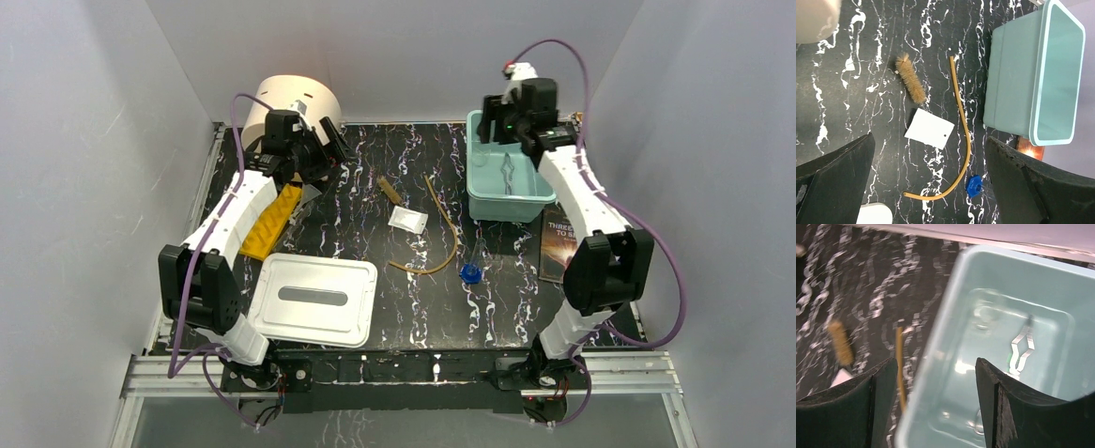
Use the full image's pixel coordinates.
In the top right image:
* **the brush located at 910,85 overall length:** 9.6cm.
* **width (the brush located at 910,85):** 2.6cm.
